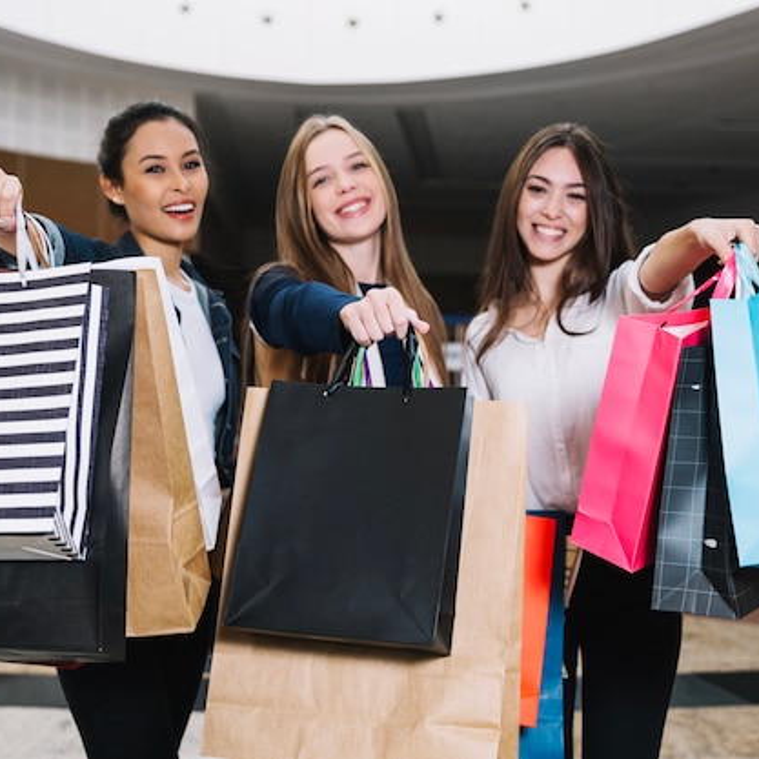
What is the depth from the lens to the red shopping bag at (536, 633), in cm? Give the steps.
Edges: (541, 516), (523, 727)
Real size parallel to the image plane ≈ 32.6 cm
Size in the image = sqrt((541 - 523)^2 + (727 - 516)^2) = 212 px
Focal length ≈ 900 px
Distance = focal length * real size / size in the image = 900 * 32.6 / 212 = 138.4 cm
